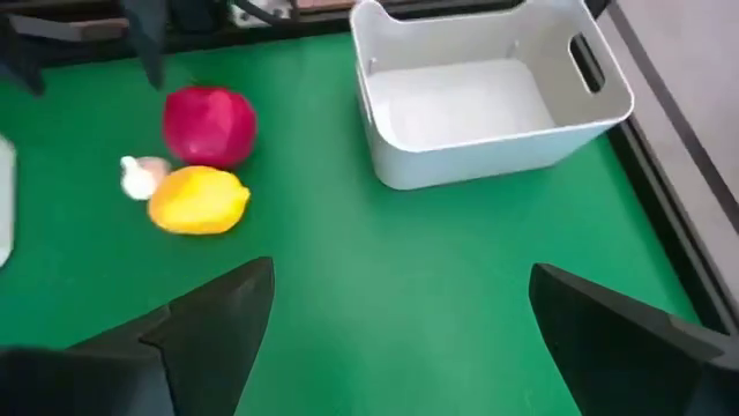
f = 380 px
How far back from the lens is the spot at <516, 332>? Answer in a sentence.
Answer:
Relative to the camera, the spot at <516, 332> sits at a depth of 288 mm.
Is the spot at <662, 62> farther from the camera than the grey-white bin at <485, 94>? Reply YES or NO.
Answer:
YES
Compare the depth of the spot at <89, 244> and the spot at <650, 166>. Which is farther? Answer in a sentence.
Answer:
Of the two, the spot at <89, 244> and the spot at <650, 166>, the farther is the spot at <650, 166>.
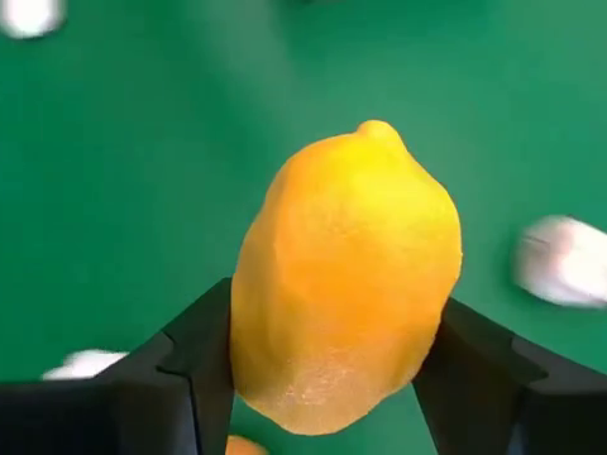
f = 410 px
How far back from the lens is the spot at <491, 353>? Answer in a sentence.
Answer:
Relative to the camera, the spot at <491, 353> sits at a depth of 69 mm.
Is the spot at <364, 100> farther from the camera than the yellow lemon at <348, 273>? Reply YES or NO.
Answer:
YES
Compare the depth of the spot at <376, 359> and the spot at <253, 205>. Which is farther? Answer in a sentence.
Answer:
Of the two, the spot at <376, 359> and the spot at <253, 205>, the farther is the spot at <253, 205>.
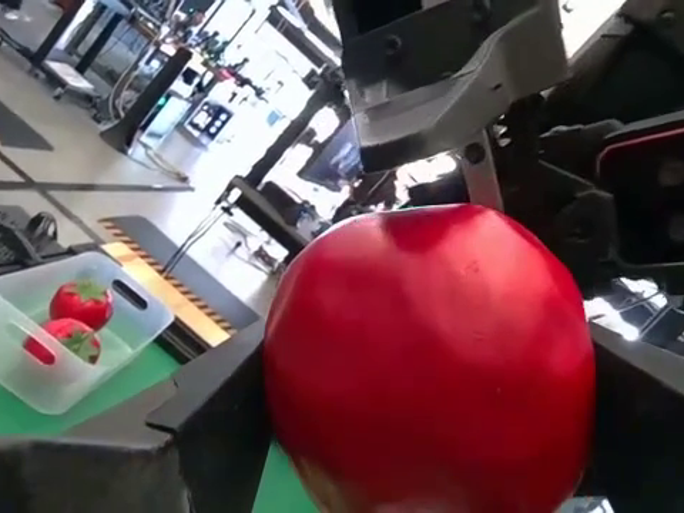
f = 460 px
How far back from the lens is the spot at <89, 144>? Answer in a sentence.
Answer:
Relative to the camera, the spot at <89, 144> sits at a depth of 3555 mm.
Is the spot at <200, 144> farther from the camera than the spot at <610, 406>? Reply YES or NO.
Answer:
YES
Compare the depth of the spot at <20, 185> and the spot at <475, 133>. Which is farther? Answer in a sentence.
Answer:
Of the two, the spot at <20, 185> and the spot at <475, 133>, the farther is the spot at <20, 185>.
